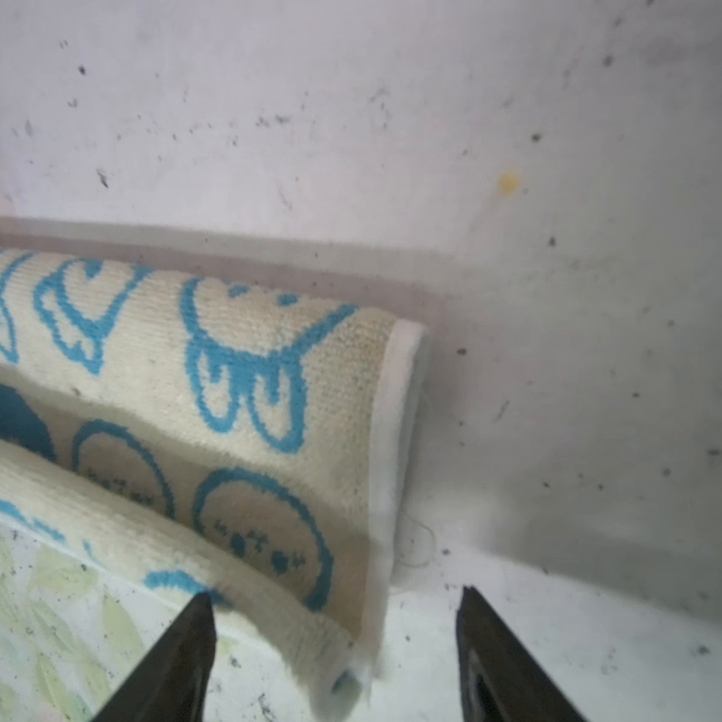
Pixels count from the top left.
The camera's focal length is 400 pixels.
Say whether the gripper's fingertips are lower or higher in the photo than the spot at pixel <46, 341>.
Lower.
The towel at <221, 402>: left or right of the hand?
Left.
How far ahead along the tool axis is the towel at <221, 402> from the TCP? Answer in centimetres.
Around 3.2 centimetres.
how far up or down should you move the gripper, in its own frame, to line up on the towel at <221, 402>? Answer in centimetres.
3.5 centimetres up.
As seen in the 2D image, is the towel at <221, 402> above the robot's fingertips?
Yes.
